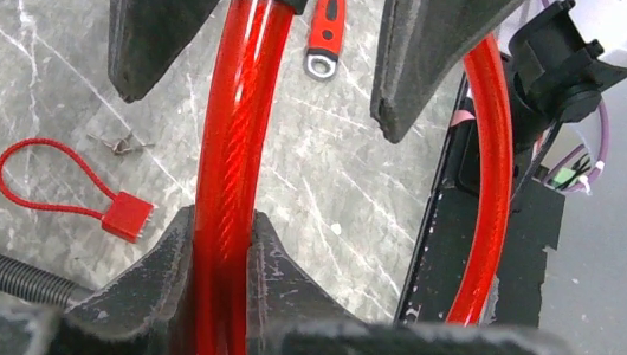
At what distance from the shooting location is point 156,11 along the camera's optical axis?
149 millimetres

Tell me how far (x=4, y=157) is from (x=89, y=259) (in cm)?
11.7

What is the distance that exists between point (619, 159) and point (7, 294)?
0.622m

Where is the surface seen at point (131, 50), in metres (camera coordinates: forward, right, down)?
(0.143, -0.053, -0.037)

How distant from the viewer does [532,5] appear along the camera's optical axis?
0.689 meters

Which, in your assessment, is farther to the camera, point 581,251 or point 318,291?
point 581,251

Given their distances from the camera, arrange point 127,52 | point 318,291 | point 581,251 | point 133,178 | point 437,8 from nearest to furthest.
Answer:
point 318,291 < point 437,8 < point 127,52 < point 133,178 < point 581,251

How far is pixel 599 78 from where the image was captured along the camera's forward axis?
1.470ft

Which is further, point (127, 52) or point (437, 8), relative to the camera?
point (127, 52)

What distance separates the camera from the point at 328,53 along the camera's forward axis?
1.773 ft

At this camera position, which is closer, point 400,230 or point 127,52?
point 127,52

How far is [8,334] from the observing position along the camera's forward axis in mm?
31

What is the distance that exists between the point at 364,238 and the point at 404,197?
62 millimetres

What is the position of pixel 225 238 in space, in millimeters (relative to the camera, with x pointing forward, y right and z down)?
(107, -19, 13)

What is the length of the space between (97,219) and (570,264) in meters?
0.439

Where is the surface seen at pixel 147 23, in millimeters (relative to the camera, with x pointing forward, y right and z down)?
(147, -50, -46)

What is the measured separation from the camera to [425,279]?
1.540 ft

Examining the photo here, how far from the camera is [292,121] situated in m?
0.505

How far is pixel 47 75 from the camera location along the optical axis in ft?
1.474

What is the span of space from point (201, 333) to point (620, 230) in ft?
1.824

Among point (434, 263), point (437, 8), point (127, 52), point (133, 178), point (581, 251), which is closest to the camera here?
point (437, 8)

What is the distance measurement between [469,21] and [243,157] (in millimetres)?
69

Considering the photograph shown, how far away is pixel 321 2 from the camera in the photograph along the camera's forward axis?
57.0cm
